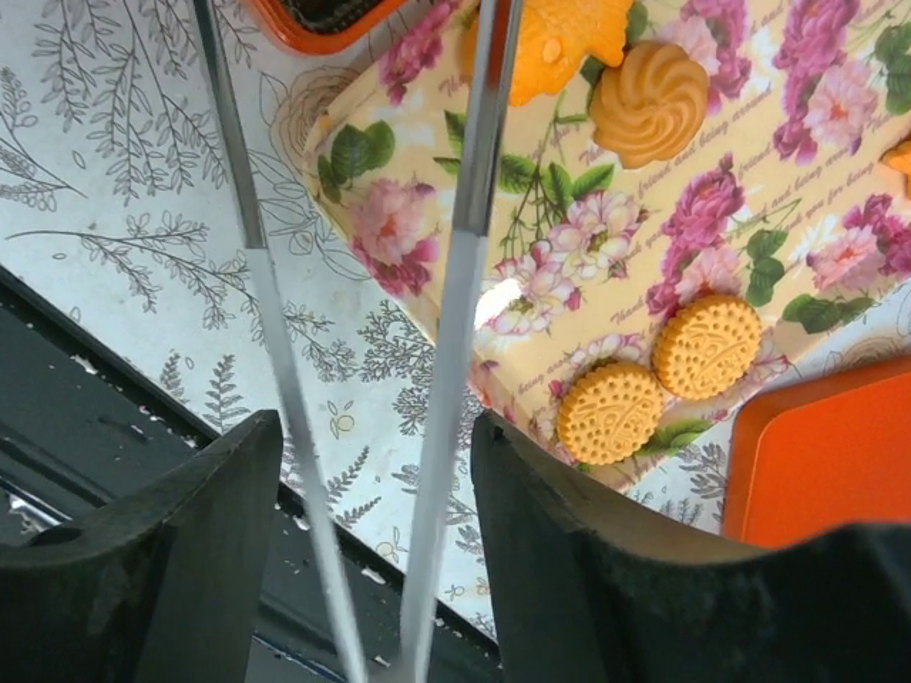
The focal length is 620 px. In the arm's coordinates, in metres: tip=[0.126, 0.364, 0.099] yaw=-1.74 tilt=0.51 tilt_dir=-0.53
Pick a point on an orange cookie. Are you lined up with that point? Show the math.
Orange cookie: pixel (649, 93)
Where the gripper would land: (329, 302)
Offset right in the image ~ 0.110 m
Offset up in the image ~ 0.074 m
Image right, in the arm's axes = (cos(yaw), sin(yaw)) = (cos(-1.74), sin(-1.74)) = (-0.168, -0.986)
Image up, in the arm's axes = (-sin(yaw), cos(yaw)) = (0.986, -0.168)
Move = offset right * image right + offset up * image up = 0.110 * (-0.168, -0.986) + 0.074 * (0.986, -0.168) = (0.054, -0.121) m
New position = tip + move = (0.126, 0.364) + (0.054, -0.121) = (0.180, 0.243) m
Length of the move = sqrt(0.054**2 + (-0.121)**2) = 0.133 m
Lined up (within 0.02 m)? 0.133 >= 0.02, so no
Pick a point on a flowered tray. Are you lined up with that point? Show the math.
Flowered tray: pixel (772, 219)
Where the gripper would land: (329, 302)
Offset right in the image ~ 0.186 m
Offset up in the image ~ 0.024 m
Image right, in the arm's axes = (cos(yaw), sin(yaw)) = (cos(-1.74), sin(-1.74)) = (-0.168, -0.986)
Image up, in the arm's axes = (-sin(yaw), cos(yaw)) = (0.986, -0.168)
Move = offset right * image right + offset up * image up = 0.186 * (-0.168, -0.986) + 0.024 * (0.986, -0.168) = (-0.008, -0.187) m
New position = tip + move = (0.126, 0.364) + (-0.008, -0.187) = (0.118, 0.177) m
Length of the move = sqrt((-0.008)**2 + (-0.187)**2) = 0.187 m
Lined up (within 0.02 m)? 0.187 >= 0.02, so no
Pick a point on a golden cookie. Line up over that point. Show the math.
Golden cookie: pixel (709, 340)
Where the gripper would land: (329, 302)
Offset right in the image ~ 0.159 m
Offset up in the image ~ -0.025 m
Image right, in the arm's axes = (cos(yaw), sin(yaw)) = (cos(-1.74), sin(-1.74)) = (-0.168, -0.986)
Image up, in the arm's axes = (-sin(yaw), cos(yaw)) = (0.986, -0.168)
Move = offset right * image right + offset up * image up = 0.159 * (-0.168, -0.986) + (-0.025) * (0.986, -0.168) = (-0.051, -0.153) m
New position = tip + move = (0.126, 0.364) + (-0.051, -0.153) = (0.075, 0.211) m
Length of the move = sqrt((-0.051)**2 + (-0.153)**2) = 0.161 m
Lined up before the move (within 0.02 m)? 0.161 >= 0.02, so no
